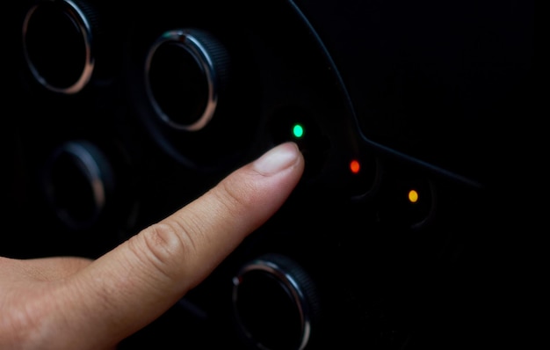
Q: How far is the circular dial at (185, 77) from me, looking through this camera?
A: 0.271 meters
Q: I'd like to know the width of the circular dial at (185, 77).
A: 0.028 meters
